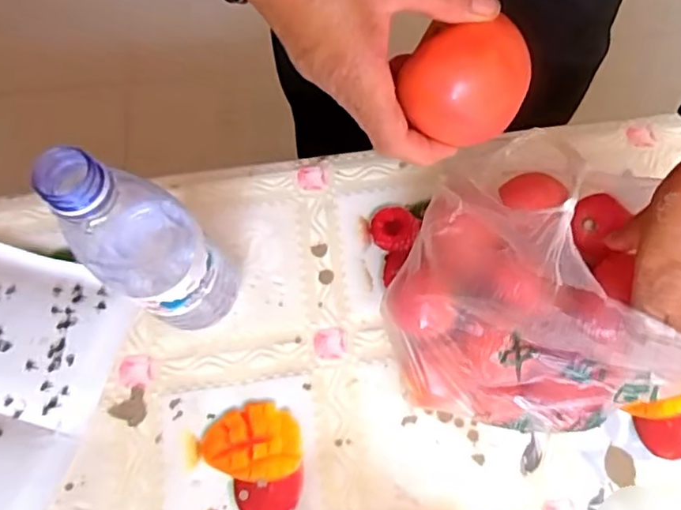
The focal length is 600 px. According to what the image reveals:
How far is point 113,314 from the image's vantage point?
0.503 meters

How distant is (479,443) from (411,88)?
10.77 inches

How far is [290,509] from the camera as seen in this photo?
0.445 metres

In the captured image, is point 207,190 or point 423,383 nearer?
point 423,383

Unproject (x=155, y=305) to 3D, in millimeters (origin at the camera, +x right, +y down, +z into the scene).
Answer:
(-116, 31, 405)

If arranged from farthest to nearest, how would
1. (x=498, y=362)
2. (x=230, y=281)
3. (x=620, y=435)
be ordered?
(x=230, y=281) → (x=620, y=435) → (x=498, y=362)

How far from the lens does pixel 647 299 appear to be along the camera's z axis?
0.332 meters

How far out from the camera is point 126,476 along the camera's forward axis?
18.22 inches

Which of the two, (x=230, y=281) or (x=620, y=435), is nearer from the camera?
(x=620, y=435)

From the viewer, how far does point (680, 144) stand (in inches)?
19.98

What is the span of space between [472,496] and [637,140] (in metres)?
0.338

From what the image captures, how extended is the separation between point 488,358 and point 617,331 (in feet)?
0.282

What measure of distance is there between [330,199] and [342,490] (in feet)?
0.763

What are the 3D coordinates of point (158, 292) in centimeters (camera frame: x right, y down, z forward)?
(-10.9, 2.2, 38.8)

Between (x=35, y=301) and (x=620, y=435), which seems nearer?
(x=620, y=435)

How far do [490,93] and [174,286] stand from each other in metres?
0.223

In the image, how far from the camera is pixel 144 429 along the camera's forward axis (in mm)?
474

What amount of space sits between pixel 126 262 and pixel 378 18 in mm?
202

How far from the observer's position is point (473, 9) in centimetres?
29.1

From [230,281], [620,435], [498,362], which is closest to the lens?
[498,362]

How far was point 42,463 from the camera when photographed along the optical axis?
46.9cm

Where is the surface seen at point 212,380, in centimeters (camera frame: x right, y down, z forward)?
(-9.5, 9.5, 48.1)

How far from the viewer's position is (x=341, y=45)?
283 mm
